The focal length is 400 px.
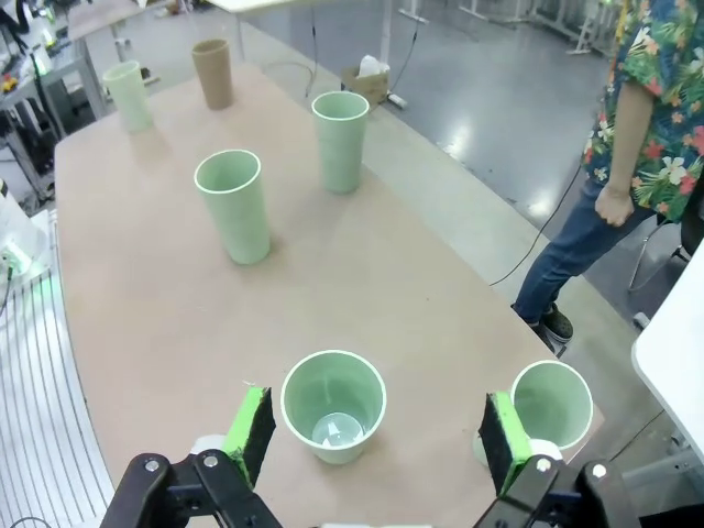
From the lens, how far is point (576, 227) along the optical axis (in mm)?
992

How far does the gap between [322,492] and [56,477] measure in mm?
514

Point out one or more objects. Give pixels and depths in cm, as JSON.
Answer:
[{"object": "mint cup", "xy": [333, 405], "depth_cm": 43.9}]

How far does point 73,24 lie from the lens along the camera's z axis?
1599mm

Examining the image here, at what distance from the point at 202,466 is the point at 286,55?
139.12 inches

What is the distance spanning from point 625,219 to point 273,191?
81.3 centimetres

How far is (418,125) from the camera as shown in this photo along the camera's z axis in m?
2.352

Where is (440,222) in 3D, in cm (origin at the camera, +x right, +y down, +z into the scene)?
(42.3, -25.9, 186.4)

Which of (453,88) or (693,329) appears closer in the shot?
(693,329)

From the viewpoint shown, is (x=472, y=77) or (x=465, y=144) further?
(x=472, y=77)

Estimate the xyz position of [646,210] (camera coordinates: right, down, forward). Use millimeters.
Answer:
(744, -168, 802)

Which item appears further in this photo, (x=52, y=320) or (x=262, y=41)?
(x=262, y=41)

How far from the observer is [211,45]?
77.4 centimetres

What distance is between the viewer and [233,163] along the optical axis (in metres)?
0.520

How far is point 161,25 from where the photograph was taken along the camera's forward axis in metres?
3.673

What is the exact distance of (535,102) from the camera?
2.627m

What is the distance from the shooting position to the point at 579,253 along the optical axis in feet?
3.403

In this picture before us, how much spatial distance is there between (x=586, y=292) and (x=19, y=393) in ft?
6.735
